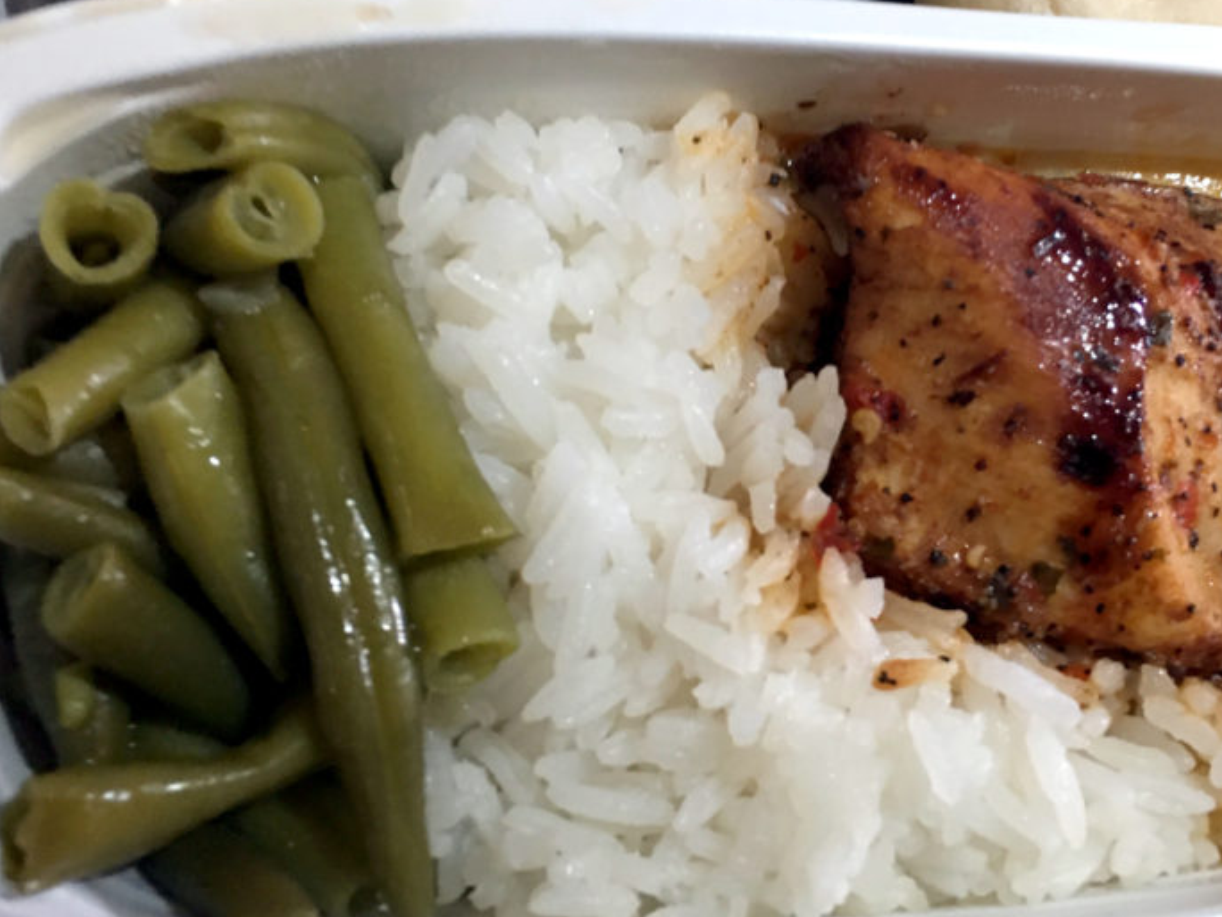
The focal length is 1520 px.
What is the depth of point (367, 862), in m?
0.119
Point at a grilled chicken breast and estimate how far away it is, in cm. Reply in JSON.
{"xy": [1181, 438], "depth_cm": 13.4}
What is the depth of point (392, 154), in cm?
13.7
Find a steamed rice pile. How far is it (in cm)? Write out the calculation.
Position in the image: (728, 587)
Edges: (406, 163), (1006, 901)
Size in pixels = √((1006 − 406)² + (901 − 163)²) = 951 px
Actual size ≈ 8.3 cm
Depth = focal length × actual size / size in pixels = 1520 × 8.3 / 951 = 13.3 cm
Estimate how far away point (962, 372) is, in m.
0.133
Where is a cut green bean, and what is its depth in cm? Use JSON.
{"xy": [334, 574], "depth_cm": 11.6}
